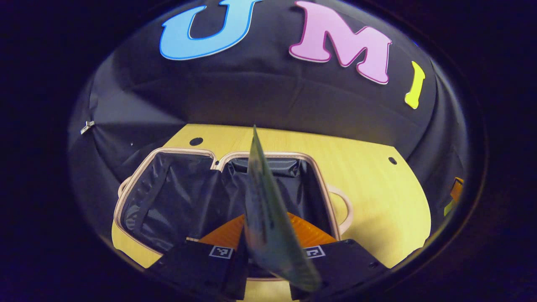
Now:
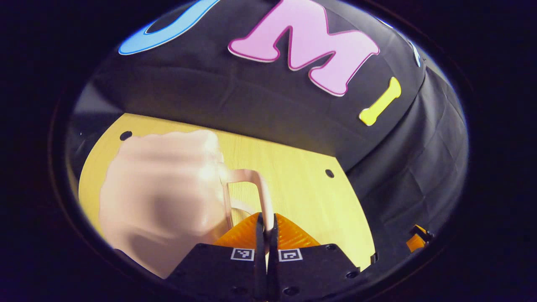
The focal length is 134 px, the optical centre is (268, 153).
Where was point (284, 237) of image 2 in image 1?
on the gripper
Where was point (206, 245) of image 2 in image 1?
on the gripper
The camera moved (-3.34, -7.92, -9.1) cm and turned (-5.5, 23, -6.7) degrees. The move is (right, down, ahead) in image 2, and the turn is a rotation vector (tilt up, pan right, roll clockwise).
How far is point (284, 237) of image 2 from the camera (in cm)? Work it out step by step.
Match in image 1: it moves with the camera, so can't triangulate
Depth by eye ≈ 8.5 cm
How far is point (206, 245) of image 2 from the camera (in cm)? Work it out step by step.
Match in image 1: it moves with the camera, so can't triangulate
Depth by eye ≈ 6.0 cm
